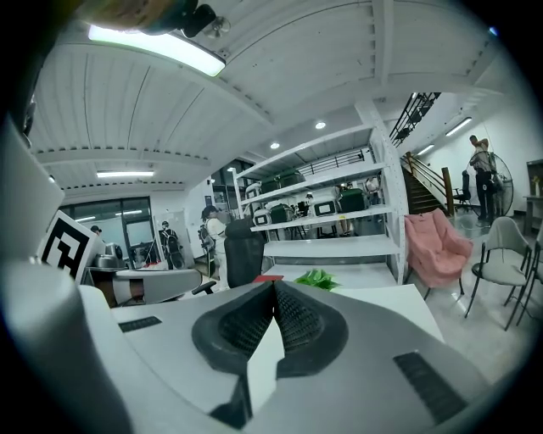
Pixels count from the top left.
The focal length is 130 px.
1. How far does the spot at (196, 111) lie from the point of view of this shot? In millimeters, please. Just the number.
1429
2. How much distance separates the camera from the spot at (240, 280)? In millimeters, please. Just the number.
1065
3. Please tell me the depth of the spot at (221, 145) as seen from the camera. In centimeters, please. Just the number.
253.9
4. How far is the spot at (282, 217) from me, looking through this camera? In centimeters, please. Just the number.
176.8
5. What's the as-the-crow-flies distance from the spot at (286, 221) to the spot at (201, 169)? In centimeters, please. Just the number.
302.8
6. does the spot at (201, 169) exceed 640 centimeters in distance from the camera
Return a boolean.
False
